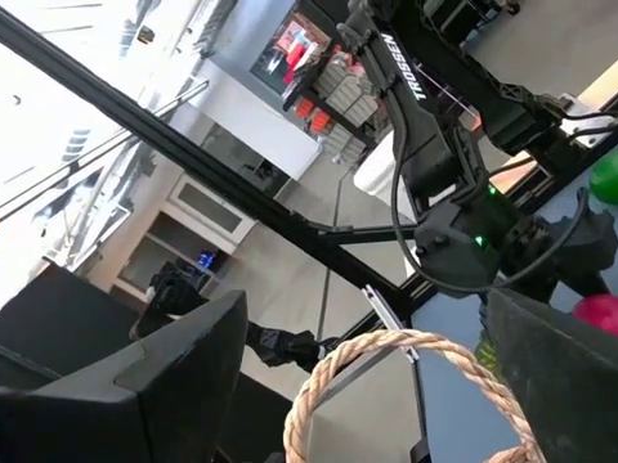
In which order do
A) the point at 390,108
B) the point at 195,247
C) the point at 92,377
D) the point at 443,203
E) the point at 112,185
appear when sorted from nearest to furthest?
the point at 92,377 → the point at 443,203 → the point at 390,108 → the point at 112,185 → the point at 195,247

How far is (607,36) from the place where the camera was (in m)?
2.27

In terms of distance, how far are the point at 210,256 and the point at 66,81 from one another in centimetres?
482.8

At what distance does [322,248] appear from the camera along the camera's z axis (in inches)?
28.35

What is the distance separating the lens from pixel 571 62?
7.972 ft

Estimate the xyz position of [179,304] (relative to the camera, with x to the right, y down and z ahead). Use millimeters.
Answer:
(-232, 131, 756)

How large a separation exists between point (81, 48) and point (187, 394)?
4347mm

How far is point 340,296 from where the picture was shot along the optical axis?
10.681 feet

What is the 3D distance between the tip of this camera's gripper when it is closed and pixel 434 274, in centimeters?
28.9

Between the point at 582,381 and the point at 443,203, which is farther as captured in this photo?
the point at 443,203

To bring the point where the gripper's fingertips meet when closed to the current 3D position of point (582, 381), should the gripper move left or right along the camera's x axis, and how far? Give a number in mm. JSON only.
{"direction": "right", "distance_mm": 32}

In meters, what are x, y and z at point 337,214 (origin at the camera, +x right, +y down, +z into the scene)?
(0.315, -0.184, 4.455)

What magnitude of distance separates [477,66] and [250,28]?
16.911ft

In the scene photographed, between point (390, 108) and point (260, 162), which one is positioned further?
point (260, 162)

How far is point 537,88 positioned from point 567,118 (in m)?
2.36

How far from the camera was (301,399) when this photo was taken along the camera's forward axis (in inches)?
9.29

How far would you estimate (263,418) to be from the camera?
243.4 cm

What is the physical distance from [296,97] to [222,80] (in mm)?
3099

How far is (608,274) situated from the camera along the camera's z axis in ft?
1.52

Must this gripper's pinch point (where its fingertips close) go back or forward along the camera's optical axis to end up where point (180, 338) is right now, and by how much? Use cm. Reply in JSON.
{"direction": "back", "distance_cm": 3.3}

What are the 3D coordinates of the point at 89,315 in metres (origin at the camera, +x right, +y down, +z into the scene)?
(-1.101, 0.425, 2.124)

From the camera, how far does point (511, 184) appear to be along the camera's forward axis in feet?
2.33

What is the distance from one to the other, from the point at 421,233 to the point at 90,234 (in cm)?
510.4

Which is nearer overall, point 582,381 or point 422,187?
point 582,381

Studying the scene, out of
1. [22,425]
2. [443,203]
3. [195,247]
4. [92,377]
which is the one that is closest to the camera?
[22,425]

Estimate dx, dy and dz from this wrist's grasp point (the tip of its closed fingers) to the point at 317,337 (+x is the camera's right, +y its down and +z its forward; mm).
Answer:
(51, 774, 2993)

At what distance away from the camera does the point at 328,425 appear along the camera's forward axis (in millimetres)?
2382
